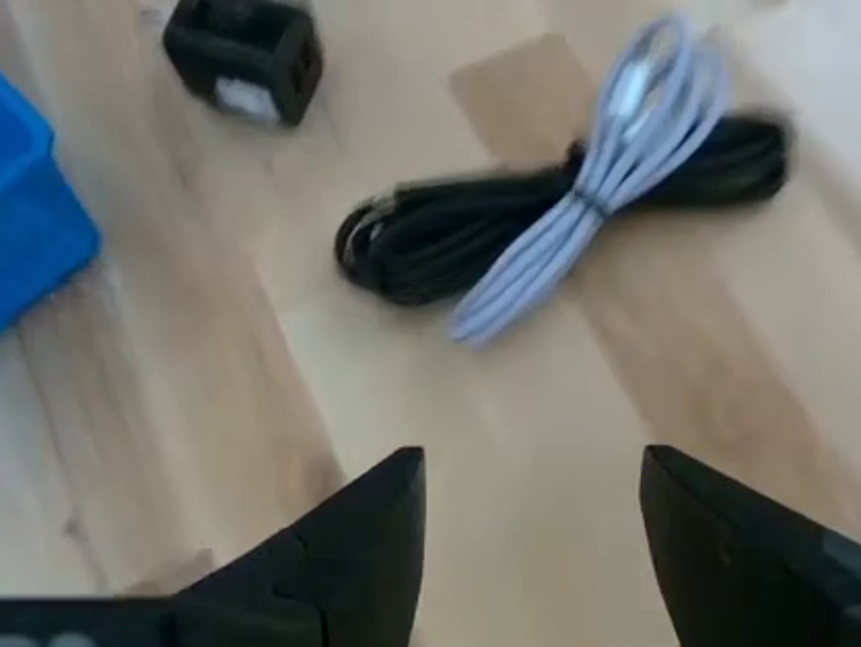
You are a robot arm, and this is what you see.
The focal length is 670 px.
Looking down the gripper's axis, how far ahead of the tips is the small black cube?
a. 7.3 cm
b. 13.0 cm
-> b.
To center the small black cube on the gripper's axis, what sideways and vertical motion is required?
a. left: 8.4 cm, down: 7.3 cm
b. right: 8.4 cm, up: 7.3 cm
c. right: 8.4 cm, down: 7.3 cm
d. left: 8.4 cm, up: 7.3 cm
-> d.
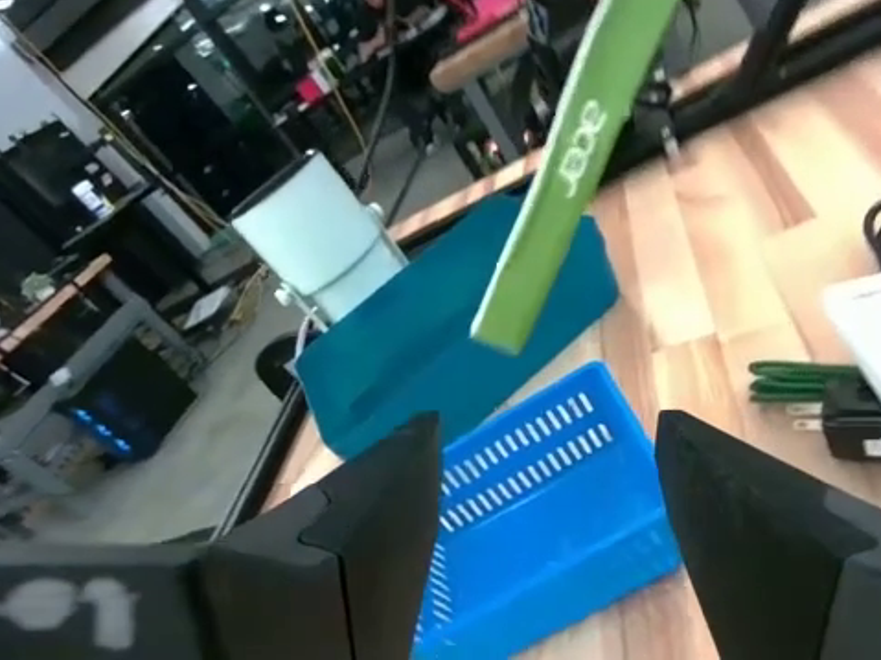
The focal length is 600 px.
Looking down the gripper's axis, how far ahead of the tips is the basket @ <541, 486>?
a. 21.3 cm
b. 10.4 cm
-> a.
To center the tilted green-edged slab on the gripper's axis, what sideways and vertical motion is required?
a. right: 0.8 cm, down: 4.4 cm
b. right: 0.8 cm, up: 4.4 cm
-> b.
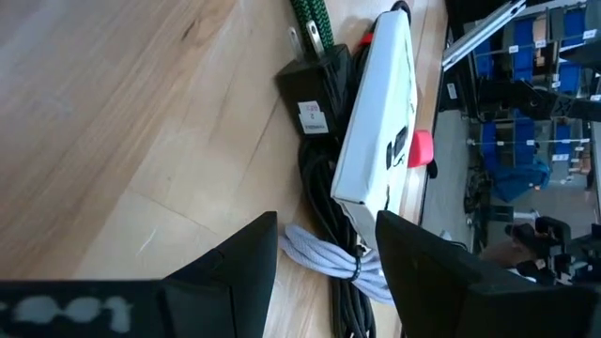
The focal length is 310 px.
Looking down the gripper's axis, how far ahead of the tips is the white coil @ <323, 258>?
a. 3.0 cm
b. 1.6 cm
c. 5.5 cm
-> a.
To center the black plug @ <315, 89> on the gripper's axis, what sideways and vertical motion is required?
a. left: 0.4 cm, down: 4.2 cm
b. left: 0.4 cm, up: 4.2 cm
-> b.
